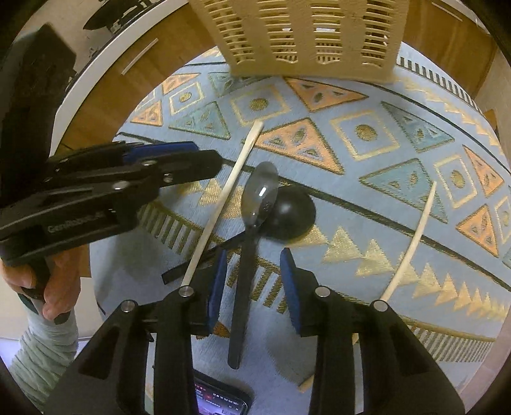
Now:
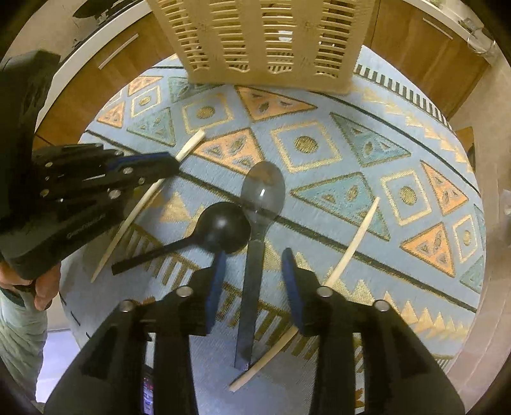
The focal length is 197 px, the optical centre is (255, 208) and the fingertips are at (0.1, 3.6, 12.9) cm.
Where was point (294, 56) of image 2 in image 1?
[343, 46]
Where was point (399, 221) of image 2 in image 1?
[453, 204]
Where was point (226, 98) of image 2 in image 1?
[277, 90]
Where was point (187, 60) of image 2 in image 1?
[230, 53]
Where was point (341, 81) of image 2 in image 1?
[386, 70]
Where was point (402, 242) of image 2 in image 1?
[458, 224]
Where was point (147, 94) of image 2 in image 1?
[186, 91]
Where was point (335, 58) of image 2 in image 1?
[379, 48]
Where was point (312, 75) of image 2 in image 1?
[359, 65]
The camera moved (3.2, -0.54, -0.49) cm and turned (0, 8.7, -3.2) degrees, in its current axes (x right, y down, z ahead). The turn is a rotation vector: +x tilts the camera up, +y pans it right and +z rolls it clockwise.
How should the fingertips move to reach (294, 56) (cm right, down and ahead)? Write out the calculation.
Match in image 1: (343, 46)
Lens distortion: too large to triangulate
Depth by eye ≈ 13.2 cm
Right of the camera ≈ 3.5 cm
Down from the camera ≈ -13.3 cm
Offset = (right, down, depth) - fingertips = (3.5, -13.3, 13.2) - (0.1, 3.6, 12.9) = (3.4, -16.9, 0.3) cm
If I closed now, would that point be between the fingertips? no
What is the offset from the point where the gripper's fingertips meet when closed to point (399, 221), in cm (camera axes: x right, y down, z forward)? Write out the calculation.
Match in image 1: (453, 204)
Lens distortion: too large to triangulate
Depth by eye ≈ 13.0 cm
Right of the camera ≈ 11.9 cm
Down from the camera ≈ 1.1 cm
Offset = (right, down, depth) - fingertips = (11.9, 1.1, 13.0) - (0.1, 3.6, 12.9) = (11.8, -2.5, 0.1) cm
If I closed now, would that point be between the fingertips? no
